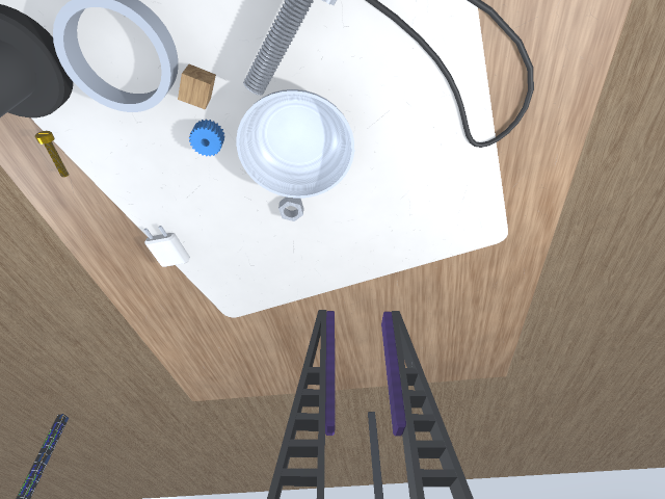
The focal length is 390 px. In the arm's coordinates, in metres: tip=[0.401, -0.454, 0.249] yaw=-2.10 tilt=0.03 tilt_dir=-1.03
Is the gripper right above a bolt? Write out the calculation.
Bolt: pixel (276, 44)
Where the gripper would land: (335, 32)
Offset right in the image ≈ -0.048 m
Offset up in the image ≈ -0.001 m
Image right, in the arm's axes = (cos(yaw), sin(yaw)) = (cos(-2.10), sin(-2.10)) = (-0.505, -0.863)
Image up, in the arm's axes = (-sin(yaw), cos(yaw)) = (0.863, -0.505)
Move = offset right × image right + offset up × image up = -0.048 × (-0.505, -0.863) + (-0.001) × (0.863, -0.505) = (0.023, 0.042) m
Goal = tip + move = (0.401, -0.454) + (0.023, 0.042) = (0.424, -0.412) m
Length of the move = √(0.023² + 0.042²) = 0.048 m
Lined up (within 0.02 m)? 0.048 ≥ 0.02, so no
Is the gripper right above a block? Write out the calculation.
Block: pixel (196, 86)
Where the gripper would land: (335, 32)
Offset right in the image ≈ -0.121 m
Offset up in the image ≈ -0.039 m
Image right, in the arm's axes = (cos(yaw), sin(yaw)) = (cos(-2.10), sin(-2.10)) = (-0.505, -0.863)
Image up, in the arm's axes = (-sin(yaw), cos(yaw)) = (0.863, -0.505)
Move = offset right × image right + offset up × image up = -0.121 × (-0.505, -0.863) + (-0.039) × (0.863, -0.505) = (0.027, 0.124) m
Goal = tip + move = (0.401, -0.454) + (0.027, 0.124) = (0.428, -0.330) m
Length of the move = √(0.027² + 0.124²) = 0.127 m
Lined up (within 0.02 m)? 0.127 ≥ 0.02, so no
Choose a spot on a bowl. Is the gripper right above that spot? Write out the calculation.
Bowl: pixel (295, 143)
Where the gripper would land: (335, 32)
Offset right in the image ≈ -0.038 m
Offset up in the image ≈ -0.103 m
Image right, in the arm's axes = (cos(yaw), sin(yaw)) = (cos(-2.10), sin(-2.10)) = (-0.505, -0.863)
Image up, in the arm's axes = (-sin(yaw), cos(yaw)) = (0.863, -0.505)
Move = offset right × image right + offset up × image up = -0.038 × (-0.505, -0.863) + (-0.103) × (0.863, -0.505) = (-0.070, 0.085) m
Goal = tip + move = (0.401, -0.454) + (-0.070, 0.085) = (0.331, -0.369) m
Length of the move = √((-0.070)² + 0.085²) = 0.110 m
Lined up (within 0.02 m)? 0.110 ≥ 0.02, so no
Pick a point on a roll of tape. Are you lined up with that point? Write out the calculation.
Roll of tape: pixel (90, 78)
Where the gripper would land: (335, 32)
Offset right in the image ≈ -0.217 m
Offset up in the image ≈ -0.039 m
Image right, in the arm's axes = (cos(yaw), sin(yaw)) = (cos(-2.10), sin(-2.10)) = (-0.505, -0.863)
Image up, in the arm's axes = (-sin(yaw), cos(yaw)) = (0.863, -0.505)
Move = offset right × image right + offset up × image up = -0.217 × (-0.505, -0.863) + (-0.039) × (0.863, -0.505) = (0.076, 0.207) m
Goal = tip + move = (0.401, -0.454) + (0.076, 0.207) = (0.477, -0.247) m
Length of the move = √(0.076² + 0.207²) = 0.221 m
Lined up (within 0.02 m)? 0.221 ≥ 0.02, so no
